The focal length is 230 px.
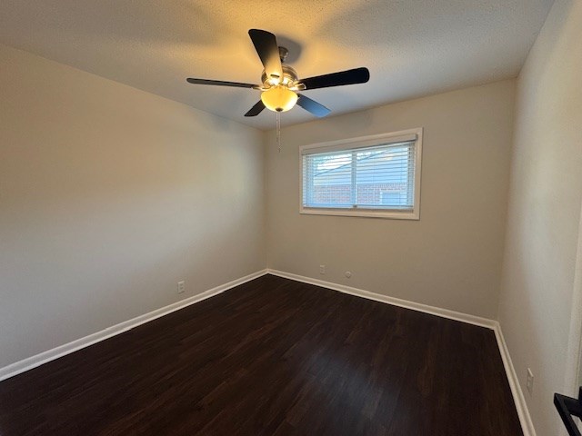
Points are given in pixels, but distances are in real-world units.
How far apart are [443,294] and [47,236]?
3.81 meters

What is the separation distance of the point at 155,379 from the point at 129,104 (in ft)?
8.21

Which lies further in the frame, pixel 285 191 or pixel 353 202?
pixel 285 191

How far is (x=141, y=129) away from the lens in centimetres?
244

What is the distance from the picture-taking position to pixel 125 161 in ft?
7.64

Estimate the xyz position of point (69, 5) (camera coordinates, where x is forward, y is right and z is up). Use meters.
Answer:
(1.36, -1.30, 1.24)

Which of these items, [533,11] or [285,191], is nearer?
[533,11]

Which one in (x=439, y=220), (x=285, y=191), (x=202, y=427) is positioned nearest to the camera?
(x=202, y=427)

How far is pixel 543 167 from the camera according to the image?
1395 millimetres

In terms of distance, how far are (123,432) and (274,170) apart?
3349 mm

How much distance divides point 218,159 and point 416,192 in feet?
8.41

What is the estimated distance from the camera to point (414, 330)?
2.34 metres

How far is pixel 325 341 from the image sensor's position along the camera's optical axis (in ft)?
7.16

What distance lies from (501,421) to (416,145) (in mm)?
2415

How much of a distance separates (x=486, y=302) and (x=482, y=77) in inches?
85.7

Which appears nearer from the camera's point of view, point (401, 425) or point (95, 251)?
point (401, 425)

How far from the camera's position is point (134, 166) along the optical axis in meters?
2.40

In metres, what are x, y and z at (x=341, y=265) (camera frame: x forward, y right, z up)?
(3.30, 0.71, -0.68)

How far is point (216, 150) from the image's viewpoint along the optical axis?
10.5 ft

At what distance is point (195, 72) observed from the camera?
206 centimetres

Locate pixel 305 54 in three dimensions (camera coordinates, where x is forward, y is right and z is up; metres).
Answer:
(1.81, 0.11, 1.27)

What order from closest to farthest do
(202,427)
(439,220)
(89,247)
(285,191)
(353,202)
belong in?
(202,427), (89,247), (439,220), (353,202), (285,191)

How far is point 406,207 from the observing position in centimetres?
278
